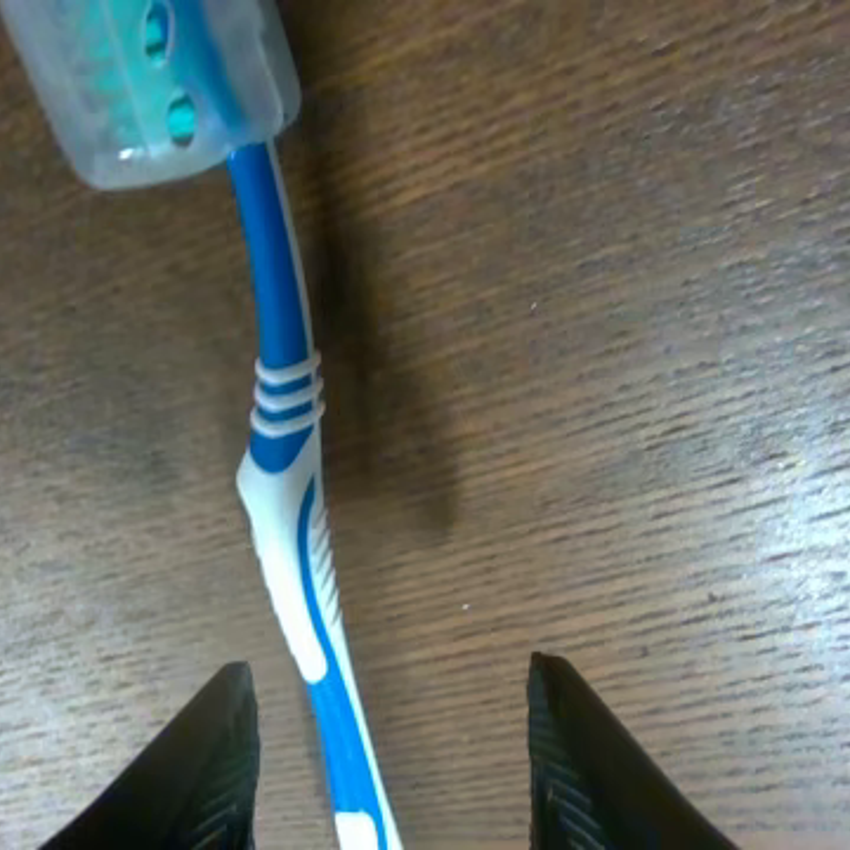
Estimate the left/right move needed to align the gripper with the blue toothbrush. Answer in a sentence. The side offset from the fingertips to the blue toothbrush works out to 20 millimeters left.
How much further along its pointing direction must the tool tip go to reach the level of the blue toothbrush? Answer in a sentence. Along the tool axis, the blue toothbrush sits beyond the tool tip by 11 millimeters.
how about the blue toothbrush, up or down from the gripper's centerline in the gripper cam? Answer in a sentence. In my own camera frame, to point at the blue toothbrush I have to go up.
